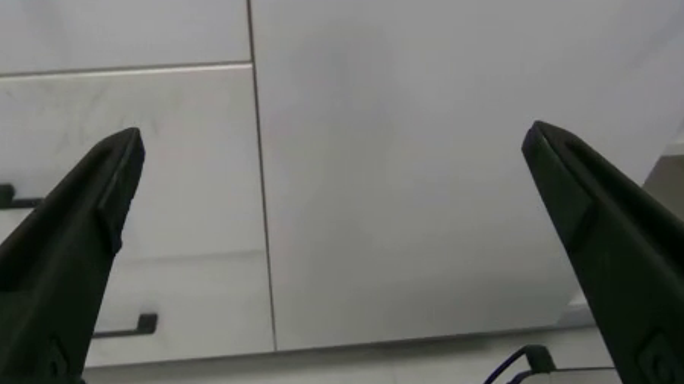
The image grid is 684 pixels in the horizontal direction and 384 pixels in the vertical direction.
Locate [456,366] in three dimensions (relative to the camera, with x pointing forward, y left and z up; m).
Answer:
(0.768, -0.169, -0.260)

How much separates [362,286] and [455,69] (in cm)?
28.3

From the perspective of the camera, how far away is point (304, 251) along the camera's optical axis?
52.1cm

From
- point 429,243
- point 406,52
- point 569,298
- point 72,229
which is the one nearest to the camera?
point 72,229

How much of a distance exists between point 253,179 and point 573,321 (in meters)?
0.591

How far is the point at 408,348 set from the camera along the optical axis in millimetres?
783

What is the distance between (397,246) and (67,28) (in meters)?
0.371

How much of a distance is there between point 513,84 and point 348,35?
149 millimetres

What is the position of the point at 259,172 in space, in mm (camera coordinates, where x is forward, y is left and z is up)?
(437, 74, 18)

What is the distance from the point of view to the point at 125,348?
1.964 ft

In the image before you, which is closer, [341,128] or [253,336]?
[341,128]

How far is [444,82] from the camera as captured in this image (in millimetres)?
405

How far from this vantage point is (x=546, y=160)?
12.2 centimetres

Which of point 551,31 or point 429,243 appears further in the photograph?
point 429,243

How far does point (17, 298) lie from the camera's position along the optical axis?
0.241ft

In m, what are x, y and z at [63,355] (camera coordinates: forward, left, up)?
(0.081, 0.047, -0.028)

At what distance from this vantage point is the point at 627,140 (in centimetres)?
48.5

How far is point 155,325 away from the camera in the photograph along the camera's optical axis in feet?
1.826

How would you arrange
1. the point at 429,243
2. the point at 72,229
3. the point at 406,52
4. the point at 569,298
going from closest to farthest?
the point at 72,229 < the point at 406,52 < the point at 429,243 < the point at 569,298

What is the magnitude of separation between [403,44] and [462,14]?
1.86 inches

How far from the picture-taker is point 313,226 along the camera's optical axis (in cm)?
49.7

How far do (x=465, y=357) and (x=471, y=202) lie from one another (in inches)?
14.39

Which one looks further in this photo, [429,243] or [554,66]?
[429,243]
